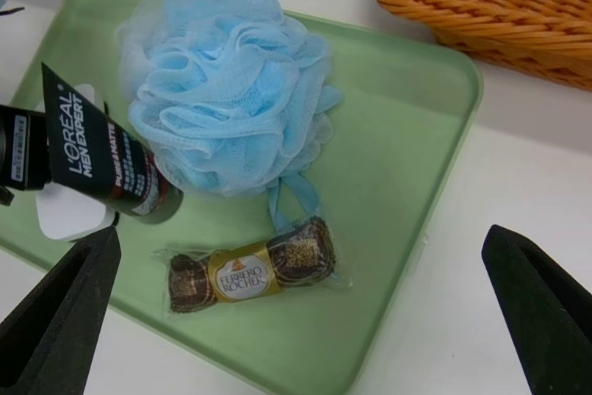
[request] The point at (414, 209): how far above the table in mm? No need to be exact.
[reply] 0 millimeters
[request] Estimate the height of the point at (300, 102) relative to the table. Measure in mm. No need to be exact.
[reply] 69 millimeters
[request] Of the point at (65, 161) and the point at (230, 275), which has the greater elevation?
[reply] The point at (65, 161)
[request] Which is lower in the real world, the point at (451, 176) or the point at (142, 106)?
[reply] The point at (451, 176)
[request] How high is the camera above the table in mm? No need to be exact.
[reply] 328 millimeters
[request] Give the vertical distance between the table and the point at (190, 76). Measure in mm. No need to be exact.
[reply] 107 millimeters
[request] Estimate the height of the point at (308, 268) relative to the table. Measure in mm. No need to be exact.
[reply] 31 millimeters
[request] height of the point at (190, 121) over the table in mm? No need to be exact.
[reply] 96 millimeters
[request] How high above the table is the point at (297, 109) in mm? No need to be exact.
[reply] 69 millimeters
